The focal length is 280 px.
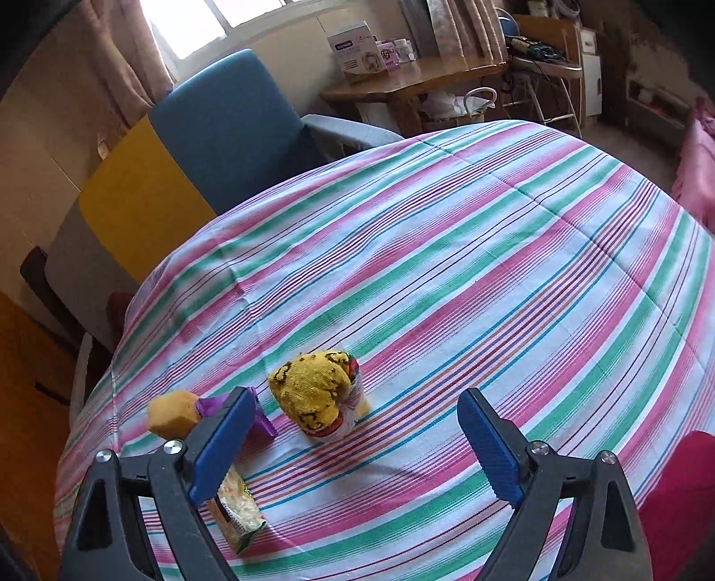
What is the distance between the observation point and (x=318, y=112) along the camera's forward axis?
0.878m

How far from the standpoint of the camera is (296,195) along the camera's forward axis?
1.119 feet

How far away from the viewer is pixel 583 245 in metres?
0.183

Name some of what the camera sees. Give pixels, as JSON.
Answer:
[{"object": "white box", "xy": [355, 52]}]

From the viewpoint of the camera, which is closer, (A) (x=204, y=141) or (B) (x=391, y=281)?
(B) (x=391, y=281)

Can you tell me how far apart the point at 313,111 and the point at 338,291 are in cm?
99.9

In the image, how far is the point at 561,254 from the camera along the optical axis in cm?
19.1

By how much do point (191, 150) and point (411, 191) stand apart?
2.233 feet

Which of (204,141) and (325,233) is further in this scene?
(204,141)

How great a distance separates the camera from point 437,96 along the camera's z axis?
2.033 ft

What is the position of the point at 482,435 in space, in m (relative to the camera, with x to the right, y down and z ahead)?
(0.046, 0.045, 0.085)

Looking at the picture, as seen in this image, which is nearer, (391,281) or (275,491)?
(275,491)

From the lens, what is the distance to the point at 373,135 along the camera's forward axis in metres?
0.449

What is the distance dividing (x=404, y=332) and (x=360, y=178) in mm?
238

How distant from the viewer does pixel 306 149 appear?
0.706m

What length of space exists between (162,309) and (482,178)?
1.490ft

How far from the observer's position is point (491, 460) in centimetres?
7.6

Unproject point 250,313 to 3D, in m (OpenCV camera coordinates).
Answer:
(-0.117, 0.001, 0.289)
